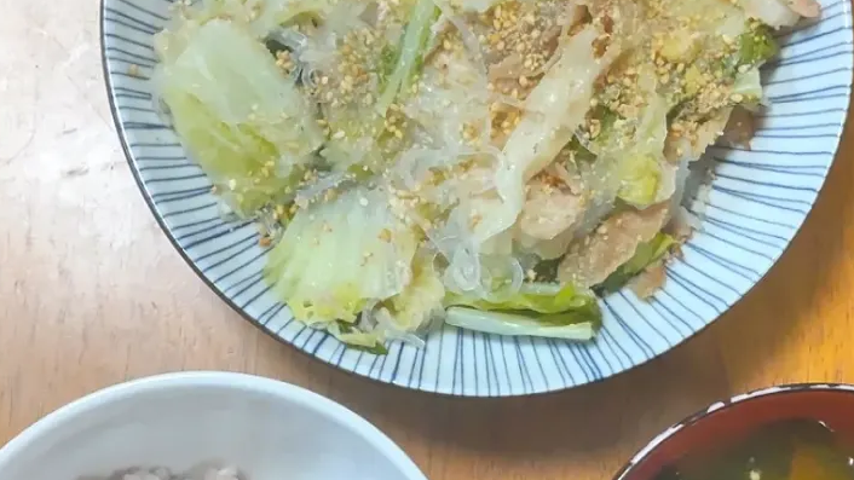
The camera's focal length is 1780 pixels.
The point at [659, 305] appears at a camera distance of 36.3 cm.
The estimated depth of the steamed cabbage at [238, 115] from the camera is 36.0 cm.
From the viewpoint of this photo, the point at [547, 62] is 36.4 cm away.
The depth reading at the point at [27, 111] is 38.5 cm.
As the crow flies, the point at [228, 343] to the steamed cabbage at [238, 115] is 5.1 cm.
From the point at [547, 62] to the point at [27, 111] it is 11.4 cm.
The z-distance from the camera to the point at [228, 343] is 38.1 cm.
